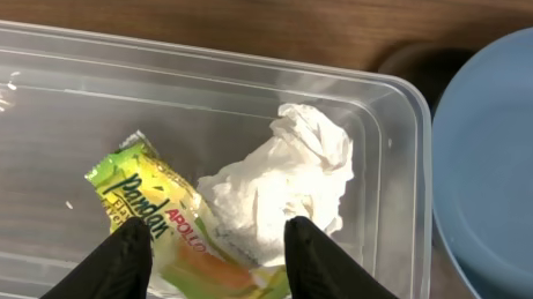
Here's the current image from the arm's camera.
Where does the white tissue @ column 284, row 184 sit laterally compared with the fingertips? I need it in inches. 1.5 inches right
Where does the dark blue plate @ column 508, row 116 sit laterally compared with the fingertips? I need it in inches. 8.4 inches right
remaining gripper advance to the white tissue @ column 284, row 184? I need it in inches. 3.8 inches
What's the forward offset of the dark blue plate from the fingertips along the tool axis? I need it in inches. 6.6 inches
